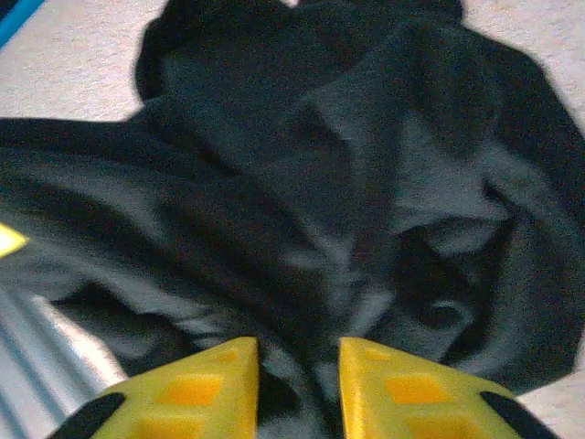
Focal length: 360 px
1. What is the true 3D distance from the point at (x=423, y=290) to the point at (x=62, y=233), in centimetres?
~12.8 centimetres
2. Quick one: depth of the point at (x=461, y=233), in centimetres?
~14.7 centimetres
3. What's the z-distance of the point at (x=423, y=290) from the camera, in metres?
~0.147 metres
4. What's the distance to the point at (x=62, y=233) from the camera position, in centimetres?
~9.2 centimetres
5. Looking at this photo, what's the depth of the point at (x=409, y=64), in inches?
~4.8 inches
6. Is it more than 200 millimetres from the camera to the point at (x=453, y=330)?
Nope
